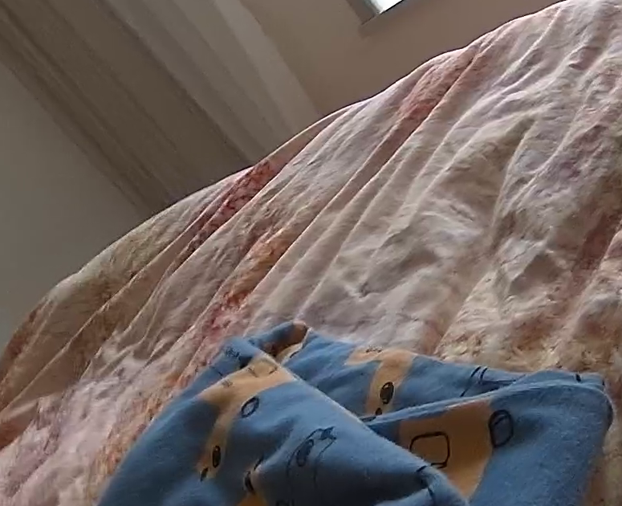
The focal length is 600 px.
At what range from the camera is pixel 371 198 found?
39.4 centimetres

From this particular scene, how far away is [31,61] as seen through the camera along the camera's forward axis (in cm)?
225.6

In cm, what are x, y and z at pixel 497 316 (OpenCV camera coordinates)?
(7.2, 2.3, 22.6)

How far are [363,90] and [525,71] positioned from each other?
154.6cm

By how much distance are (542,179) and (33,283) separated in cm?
230.5

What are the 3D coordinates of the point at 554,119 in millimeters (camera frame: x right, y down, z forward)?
(128, -77, 302)

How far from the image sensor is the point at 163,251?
0.653 meters

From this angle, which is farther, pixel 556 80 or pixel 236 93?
pixel 236 93

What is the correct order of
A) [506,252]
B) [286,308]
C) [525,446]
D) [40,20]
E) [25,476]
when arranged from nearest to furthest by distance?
[525,446], [506,252], [286,308], [25,476], [40,20]

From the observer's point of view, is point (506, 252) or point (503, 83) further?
point (503, 83)

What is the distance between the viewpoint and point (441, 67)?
47.3 centimetres

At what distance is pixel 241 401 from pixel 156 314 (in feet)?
1.240

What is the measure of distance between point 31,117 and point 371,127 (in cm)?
232.0

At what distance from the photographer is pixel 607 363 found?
161 mm

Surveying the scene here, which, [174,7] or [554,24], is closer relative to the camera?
[554,24]

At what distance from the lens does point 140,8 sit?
1.926 metres

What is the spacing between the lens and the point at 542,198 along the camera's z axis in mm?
252

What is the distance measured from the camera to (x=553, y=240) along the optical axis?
23.1cm

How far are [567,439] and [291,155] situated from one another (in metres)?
0.517

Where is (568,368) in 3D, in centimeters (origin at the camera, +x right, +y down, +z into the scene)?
(8.1, 3.4, 17.5)

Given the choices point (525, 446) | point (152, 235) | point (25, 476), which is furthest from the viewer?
point (152, 235)

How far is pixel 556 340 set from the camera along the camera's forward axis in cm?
19.8

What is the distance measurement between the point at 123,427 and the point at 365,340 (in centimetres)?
24.5
